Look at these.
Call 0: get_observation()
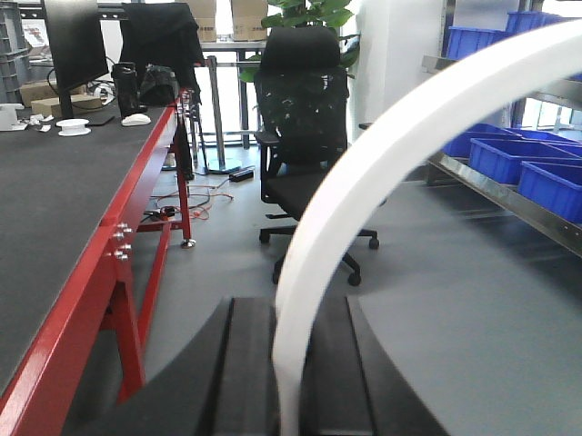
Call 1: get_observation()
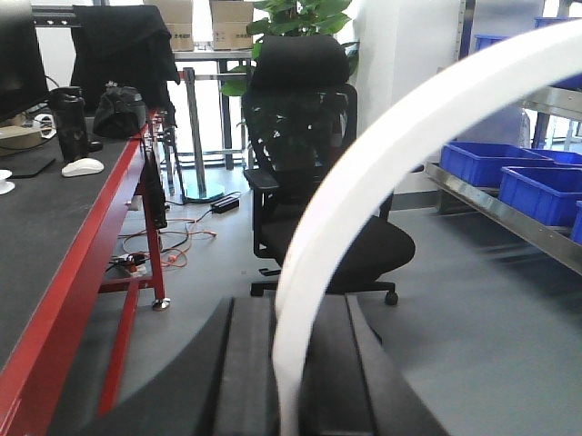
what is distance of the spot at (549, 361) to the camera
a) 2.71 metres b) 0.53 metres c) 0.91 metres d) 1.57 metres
d) 1.57 metres
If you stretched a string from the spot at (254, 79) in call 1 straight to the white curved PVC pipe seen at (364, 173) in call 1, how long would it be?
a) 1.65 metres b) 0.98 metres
a) 1.65 metres
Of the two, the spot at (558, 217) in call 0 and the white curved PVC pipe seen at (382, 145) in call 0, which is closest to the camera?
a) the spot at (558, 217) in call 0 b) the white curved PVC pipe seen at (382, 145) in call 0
b) the white curved PVC pipe seen at (382, 145) in call 0
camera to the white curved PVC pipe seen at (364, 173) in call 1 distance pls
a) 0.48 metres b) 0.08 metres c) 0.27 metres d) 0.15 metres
b) 0.08 metres
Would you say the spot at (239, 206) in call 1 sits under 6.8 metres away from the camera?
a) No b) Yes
b) Yes
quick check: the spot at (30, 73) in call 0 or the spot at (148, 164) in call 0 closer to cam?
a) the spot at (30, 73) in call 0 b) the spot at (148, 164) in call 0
b) the spot at (148, 164) in call 0
